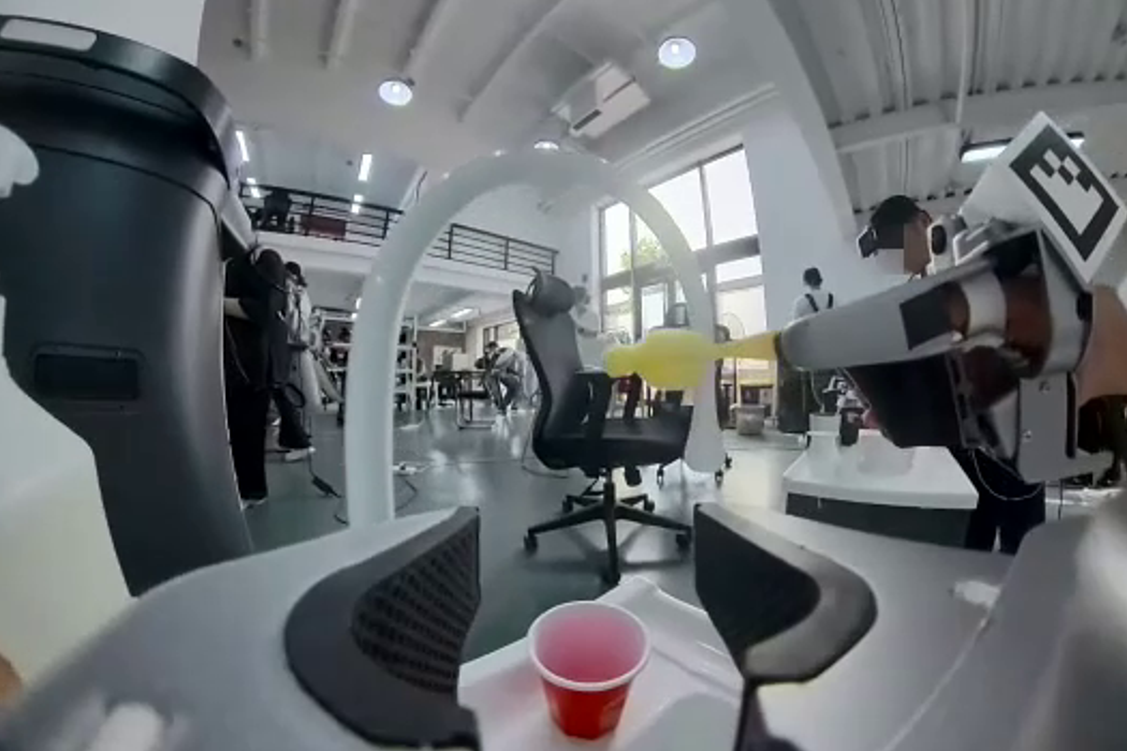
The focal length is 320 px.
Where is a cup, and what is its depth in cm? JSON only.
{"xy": [589, 649], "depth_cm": 17.0}
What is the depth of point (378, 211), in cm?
472.8
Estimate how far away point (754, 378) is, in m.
3.83
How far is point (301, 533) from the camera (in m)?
1.05
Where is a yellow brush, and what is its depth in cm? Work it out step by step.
Location: (670, 359)
Endpoints: (690, 331), (690, 389)
Span in pixels = 389 - 331 = 58 px
Real span ~ 3.0 cm
Depth = focal length * real span / span in pixels = 320 * 3.0 / 58 = 16.6 cm
